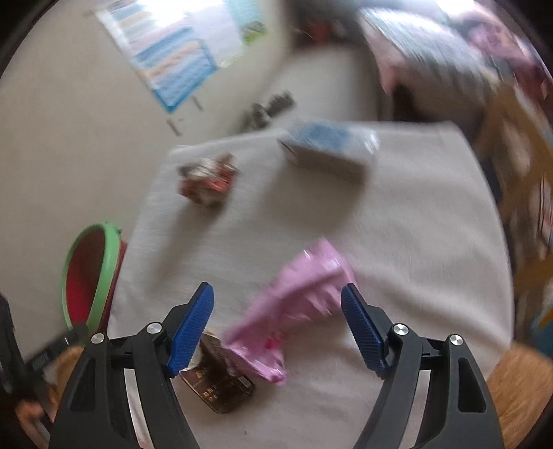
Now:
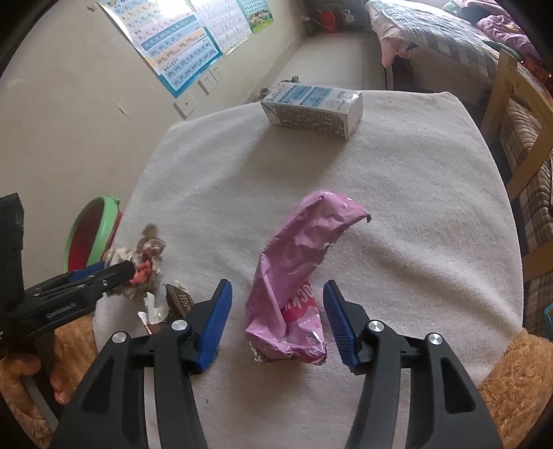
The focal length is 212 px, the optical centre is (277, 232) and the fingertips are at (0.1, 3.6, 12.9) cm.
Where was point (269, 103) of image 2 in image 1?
[291, 144]
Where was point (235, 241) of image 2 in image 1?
[261, 287]
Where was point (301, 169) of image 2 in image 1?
[322, 216]
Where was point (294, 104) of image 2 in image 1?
[318, 148]
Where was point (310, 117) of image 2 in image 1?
[331, 162]
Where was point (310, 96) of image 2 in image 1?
[332, 139]
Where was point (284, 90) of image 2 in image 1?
[304, 130]
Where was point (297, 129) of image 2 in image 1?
[314, 170]
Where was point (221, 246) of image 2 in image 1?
[247, 292]
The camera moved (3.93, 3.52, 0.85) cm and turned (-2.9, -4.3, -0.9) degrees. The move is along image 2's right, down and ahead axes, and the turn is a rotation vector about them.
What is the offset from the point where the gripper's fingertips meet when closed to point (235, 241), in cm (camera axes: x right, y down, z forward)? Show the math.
In image 1: (261, 287)
Lens distortion: small
With the camera's turn undone = (261, 287) rotated by (2.9, 4.3, 0.9) degrees = (276, 275)
Shift in x = 276 - 235 = 41 px
Pixels from centre = 276 - 277 = -1 px
Depth = (focal length * move right - pixels from centre * move ahead) / shift = (212 * 3.93 - (-1) * 0.85) / 41 = (833.16 - (-0.85)) / 41 = 834.01 / 41 = 20.3 cm
Right of the camera = (x - centre x) * depth / focal length = (235 - 277) * 20.3 / 212 = -4.0 cm
Down from the camera = (y - centre y) * depth / focal length = (241 - 232) * 20.3 / 212 = 0.9 cm
From the fingertips = (right, down, depth) - fingertips = (-4.0, 0.9, 20.3) - (0.1, 3.6, 12.9) = (-4.1, -2.7, 7.4) cm
If I closed now, would that point be between the fingertips? no
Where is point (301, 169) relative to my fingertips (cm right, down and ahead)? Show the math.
In image 1: (322, 216)
Lens distortion: small
With the camera's turn undone = (322, 216) rotated by (2.9, 4.3, 0.9) degrees = (340, 206)
Shift in x = 340 - 301 = 39 px
Pixels from centre = 340 - 277 = 63 px
Depth = (focal length * move right - pixels from centre * move ahead) / shift = (212 * 3.93 - 63 * 0.85) / 39 = (833.16 - 53.55) / 39 = 779.61 / 39 = 20.0 cm
Right of the camera ≈ 2.3 cm
Down from the camera ≈ -6.2 cm
From the fingertips = (right, down, depth) - fingertips = (2.3, -6.2, 20.0) - (0.1, 3.6, 12.9) = (2.2, -9.8, 7.1) cm
If I closed now, would that point be between the fingertips? no
